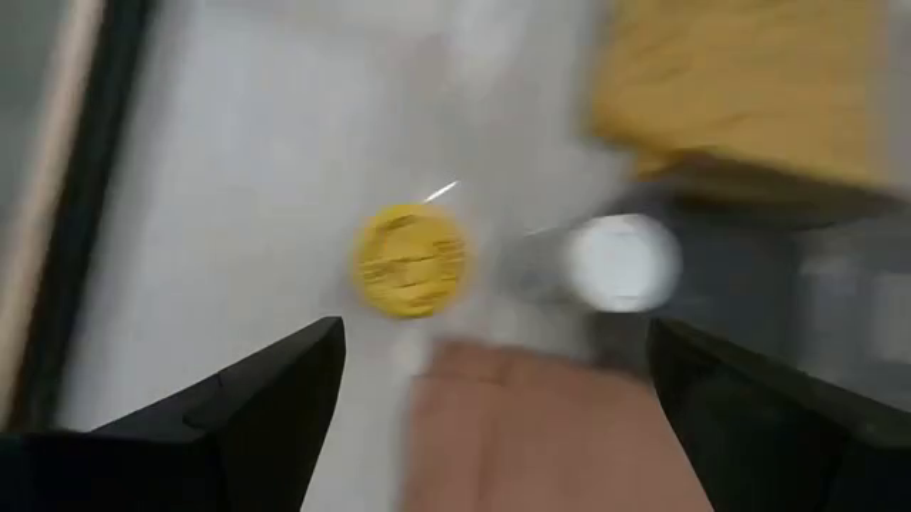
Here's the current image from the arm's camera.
If the gripper's lateral error is its position minus the white cap seen at column 624, row 262's, with rightward positive in the camera view, is that error negative or positive?
1. positive 2. negative
Answer:
2.
If the right side of the image is trimmed away right up to the gripper, is the white cap seen at column 624, row 262 removed?
1. yes 2. no
Answer:
1.
